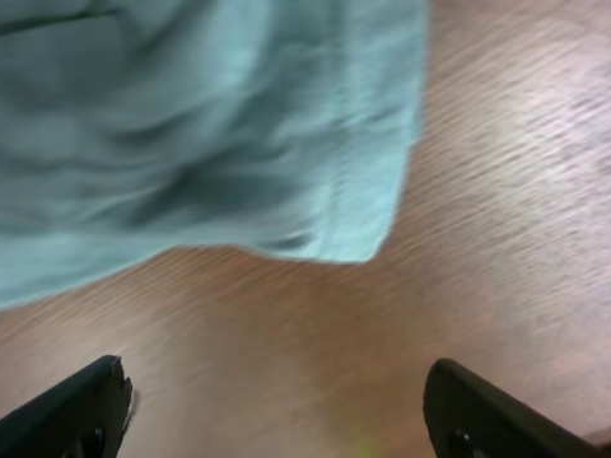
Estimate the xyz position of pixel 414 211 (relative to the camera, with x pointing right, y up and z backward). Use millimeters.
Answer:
(38, 6, -149)

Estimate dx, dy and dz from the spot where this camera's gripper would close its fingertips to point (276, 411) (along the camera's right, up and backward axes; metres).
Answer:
(-0.007, -0.056, -0.109)

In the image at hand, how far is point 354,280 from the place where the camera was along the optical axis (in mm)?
163

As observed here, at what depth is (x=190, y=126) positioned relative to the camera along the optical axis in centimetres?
11.2

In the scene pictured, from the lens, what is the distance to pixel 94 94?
10.4cm

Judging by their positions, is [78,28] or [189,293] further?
[189,293]

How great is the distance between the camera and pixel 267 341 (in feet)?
0.58

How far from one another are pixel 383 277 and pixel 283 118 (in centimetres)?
7.9

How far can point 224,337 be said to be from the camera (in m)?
0.17

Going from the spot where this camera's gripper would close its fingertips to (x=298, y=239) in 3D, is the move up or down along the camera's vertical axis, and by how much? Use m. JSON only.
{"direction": "up", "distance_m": 0.031}

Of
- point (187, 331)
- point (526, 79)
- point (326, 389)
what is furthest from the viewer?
point (326, 389)

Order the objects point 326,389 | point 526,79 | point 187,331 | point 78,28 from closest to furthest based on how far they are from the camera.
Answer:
point 78,28
point 526,79
point 187,331
point 326,389

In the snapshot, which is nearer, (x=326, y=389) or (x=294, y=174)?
(x=294, y=174)

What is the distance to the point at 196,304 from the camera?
0.16m

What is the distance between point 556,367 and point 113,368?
7.76 inches

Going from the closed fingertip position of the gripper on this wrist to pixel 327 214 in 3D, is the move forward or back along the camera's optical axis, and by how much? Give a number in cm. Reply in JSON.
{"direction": "forward", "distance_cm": 3.2}

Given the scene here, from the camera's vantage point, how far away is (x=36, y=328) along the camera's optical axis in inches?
6.50

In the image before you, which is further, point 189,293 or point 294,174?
point 189,293

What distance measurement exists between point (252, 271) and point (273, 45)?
82 mm

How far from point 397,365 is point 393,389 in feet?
0.06

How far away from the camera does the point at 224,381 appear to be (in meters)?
0.19

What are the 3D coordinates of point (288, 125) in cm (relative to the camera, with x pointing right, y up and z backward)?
(-0.5, 2.9, -11.4)

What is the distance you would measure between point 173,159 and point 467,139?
0.09m

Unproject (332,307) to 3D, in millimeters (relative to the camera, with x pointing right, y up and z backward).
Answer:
(11, -32, -170)

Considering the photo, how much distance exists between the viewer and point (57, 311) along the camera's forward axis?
0.16 m

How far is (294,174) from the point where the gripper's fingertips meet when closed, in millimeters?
55

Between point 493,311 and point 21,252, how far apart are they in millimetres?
180
